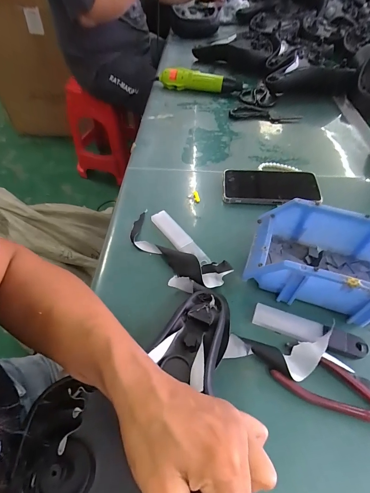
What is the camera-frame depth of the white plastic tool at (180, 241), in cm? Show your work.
Edge pixels: (155, 213), (204, 264)
Real span parallel to the image plane ≈ 10.6 cm
Apparent span = √((204 − 155)² + (264 − 213)²) = 71 px
Focal length ≈ 270 px
Distance = focal length × real span / apparent span = 270 × 10.6 / 71 = 40.3 cm
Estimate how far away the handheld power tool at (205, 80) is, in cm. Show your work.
Edge pixels: (157, 77), (243, 84)
Real span parallel to the image plane ≈ 24.1 cm
Apparent span = √((243 − 157)² + (84 − 77)²) = 86 px
Distance = focal length × real span / apparent span = 270 × 24.1 / 86 = 75.7 cm
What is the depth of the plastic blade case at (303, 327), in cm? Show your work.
Edge pixels: (253, 312), (368, 352)
Real span parallel to the image plane ≈ 14.5 cm
Apparent span = √((368 − 253)² + (352 − 312)²) = 122 px
Distance = focal length × real span / apparent span = 270 × 14.5 / 122 = 32.1 cm
